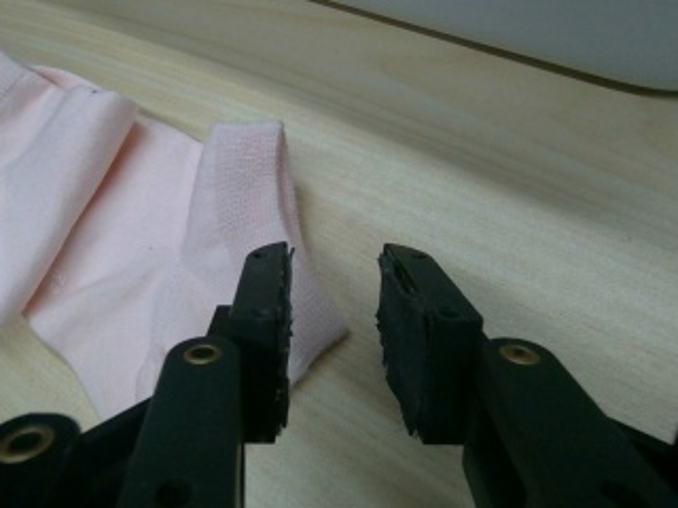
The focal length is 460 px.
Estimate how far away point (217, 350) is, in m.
0.07
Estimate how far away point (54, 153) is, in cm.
15.0
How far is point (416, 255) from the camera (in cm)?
8.9
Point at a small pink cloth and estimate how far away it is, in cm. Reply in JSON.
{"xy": [90, 221], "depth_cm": 15.5}
